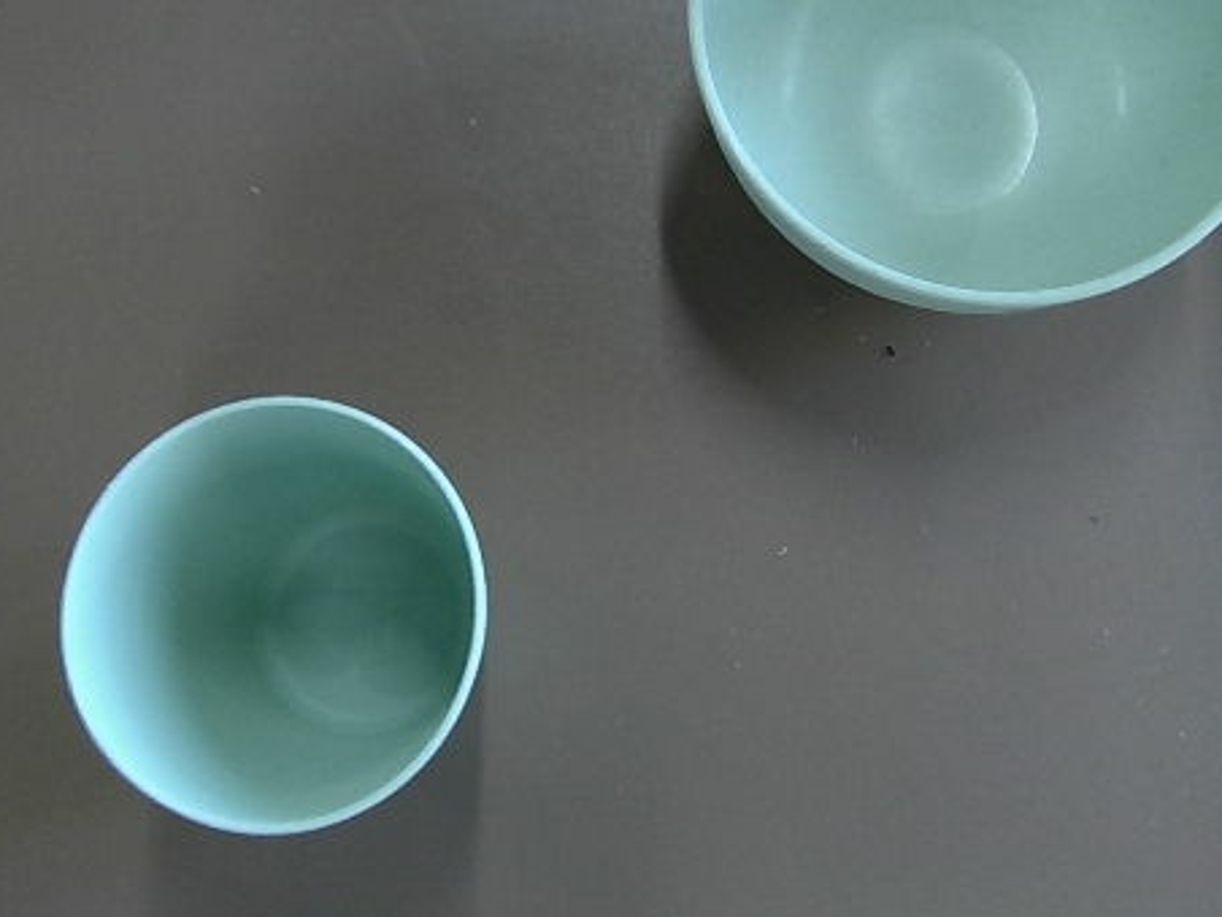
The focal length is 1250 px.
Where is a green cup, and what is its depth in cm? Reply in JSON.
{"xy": [274, 593], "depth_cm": 30.0}
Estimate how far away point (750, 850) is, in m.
0.295
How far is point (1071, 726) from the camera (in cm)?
30.1
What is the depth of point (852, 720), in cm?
30.1
